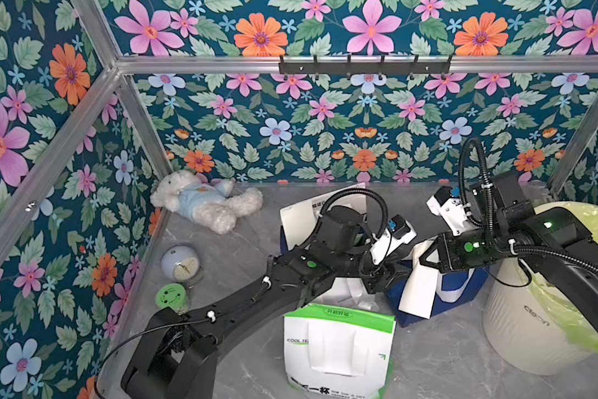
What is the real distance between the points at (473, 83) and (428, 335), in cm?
63.0
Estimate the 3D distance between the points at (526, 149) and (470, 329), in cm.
56.6
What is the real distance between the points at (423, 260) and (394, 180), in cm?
55.5
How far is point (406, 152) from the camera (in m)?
1.177
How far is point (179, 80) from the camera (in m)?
0.992
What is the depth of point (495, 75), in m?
0.992
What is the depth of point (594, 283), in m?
0.474
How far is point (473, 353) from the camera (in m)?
0.905
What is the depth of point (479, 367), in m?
0.881
